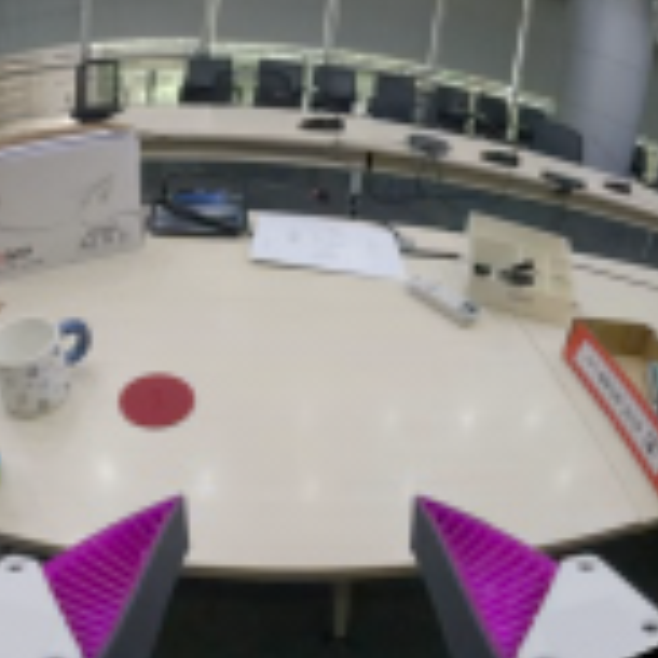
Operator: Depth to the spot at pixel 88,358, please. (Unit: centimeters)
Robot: 56.3 cm
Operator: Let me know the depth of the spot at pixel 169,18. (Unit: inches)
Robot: 160.6 in
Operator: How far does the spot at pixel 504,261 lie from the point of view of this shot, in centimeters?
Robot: 87.0 cm
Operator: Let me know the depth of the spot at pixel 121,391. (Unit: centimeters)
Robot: 52.4 cm
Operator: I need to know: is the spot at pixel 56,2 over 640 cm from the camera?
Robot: no
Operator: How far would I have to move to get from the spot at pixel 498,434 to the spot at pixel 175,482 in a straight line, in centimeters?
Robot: 38.5 cm
